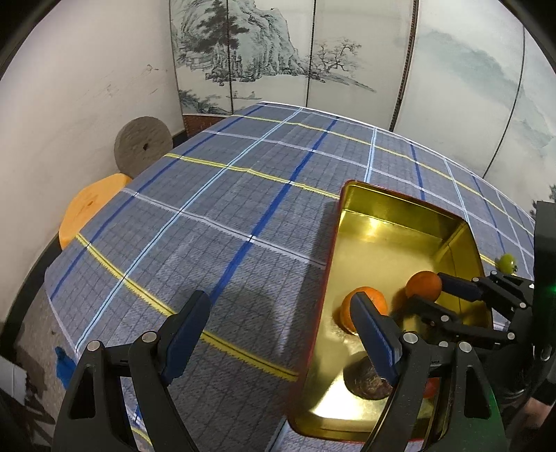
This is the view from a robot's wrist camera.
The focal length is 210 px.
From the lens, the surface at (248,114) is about 477 mm away.
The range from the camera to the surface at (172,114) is 1312 mm.
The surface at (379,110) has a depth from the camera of 710 mm.
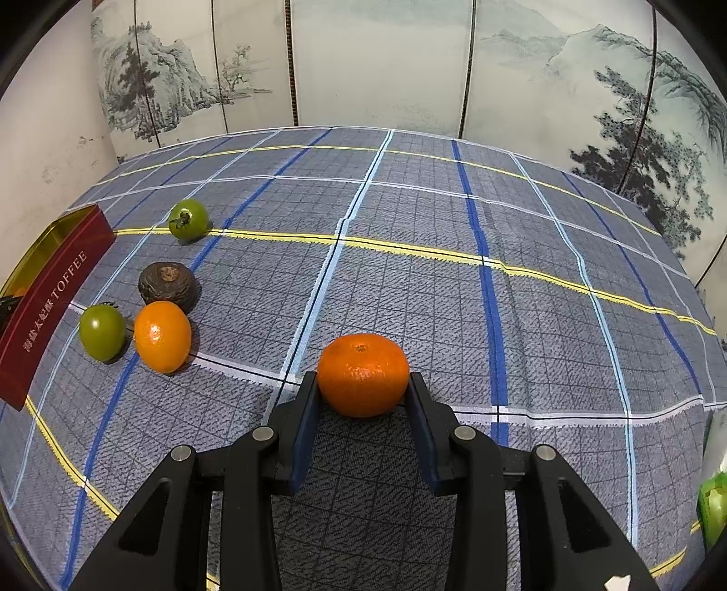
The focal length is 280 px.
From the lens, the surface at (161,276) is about 141 mm away.
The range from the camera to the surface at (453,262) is 185 mm.
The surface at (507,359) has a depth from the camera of 135 mm.
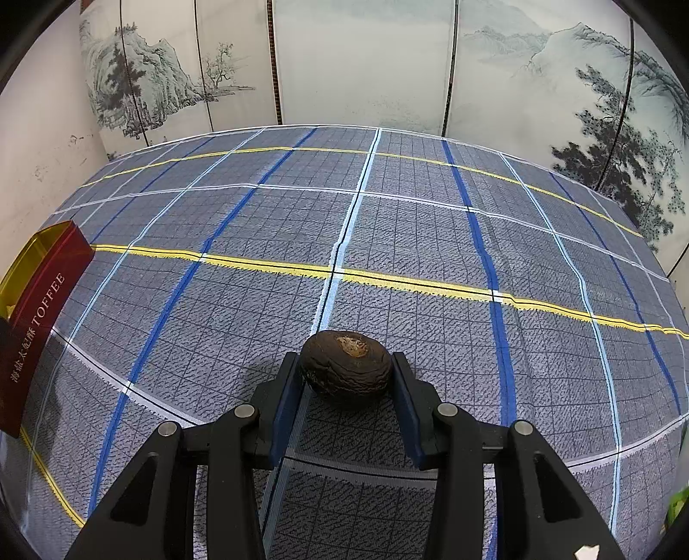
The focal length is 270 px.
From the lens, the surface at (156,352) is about 131 mm away.
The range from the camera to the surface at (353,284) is 162 mm.
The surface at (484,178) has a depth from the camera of 269 mm.
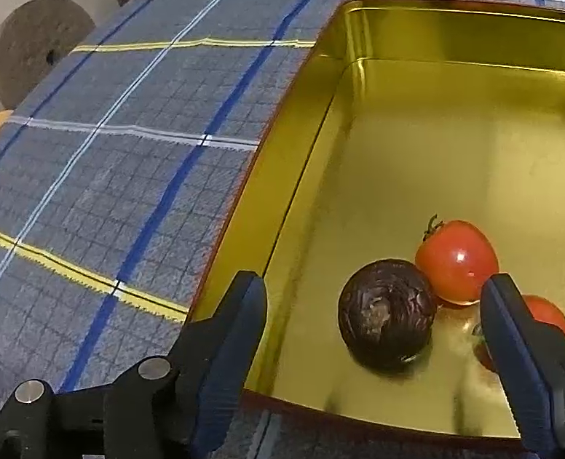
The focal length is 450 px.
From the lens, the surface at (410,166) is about 226 mm away.
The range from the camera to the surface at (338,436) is 161 mm.
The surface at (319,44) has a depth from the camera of 229 mm.
